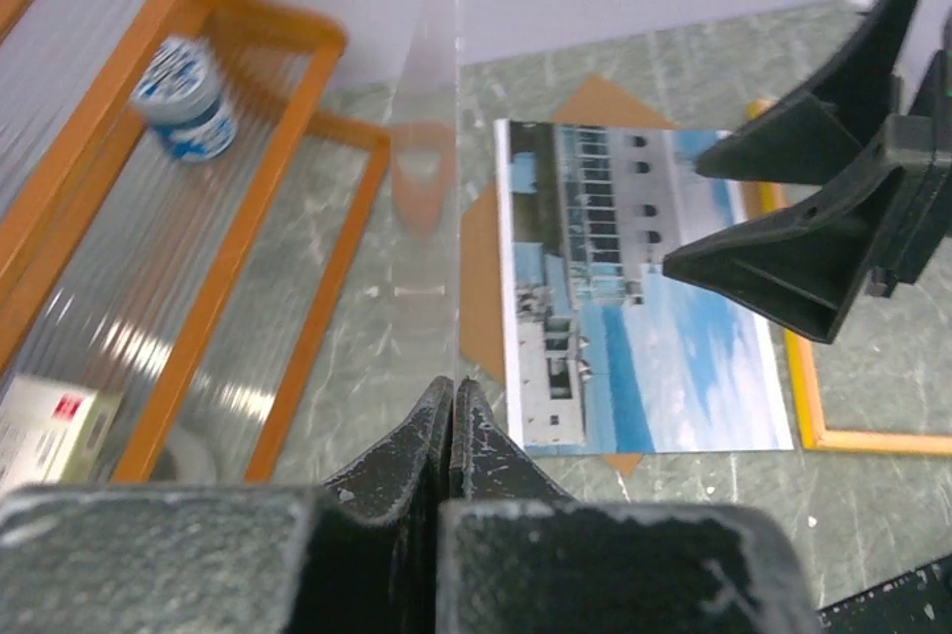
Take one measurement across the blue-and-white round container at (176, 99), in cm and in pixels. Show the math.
Real size ≈ 6.2 cm
Opposite edges: (151, 128), (217, 77)
Size in pixels = √((217 - 151)² + (128 - 77)²) = 83 px
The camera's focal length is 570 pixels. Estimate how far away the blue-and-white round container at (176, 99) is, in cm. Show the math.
Depth = focal length · real size / size in pixels = 570 · 6.2 / 83 = 42.6 cm
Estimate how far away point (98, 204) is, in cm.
44.6
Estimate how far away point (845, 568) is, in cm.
55.4
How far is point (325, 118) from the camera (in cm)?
63.9
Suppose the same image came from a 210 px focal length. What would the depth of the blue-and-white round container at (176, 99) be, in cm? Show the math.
Depth = focal length · real size / size in pixels = 210 · 6.2 / 83 = 15.7 cm
